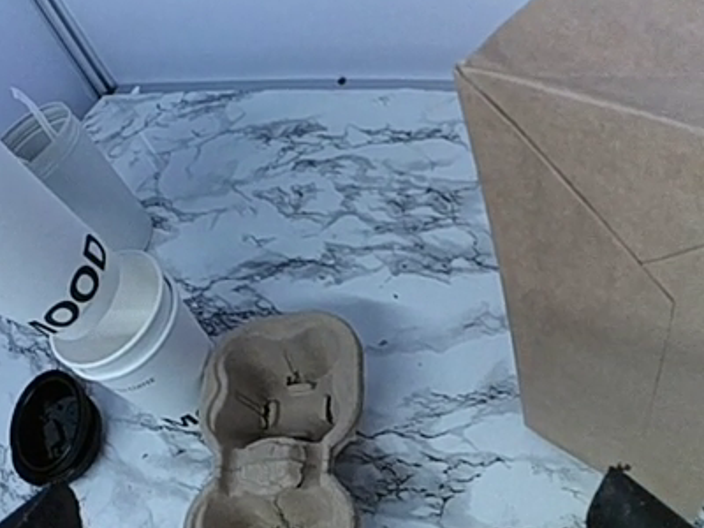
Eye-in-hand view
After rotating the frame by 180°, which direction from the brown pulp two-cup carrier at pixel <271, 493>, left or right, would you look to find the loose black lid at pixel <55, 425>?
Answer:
Right.
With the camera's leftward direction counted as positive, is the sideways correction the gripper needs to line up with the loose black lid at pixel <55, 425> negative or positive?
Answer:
Positive.
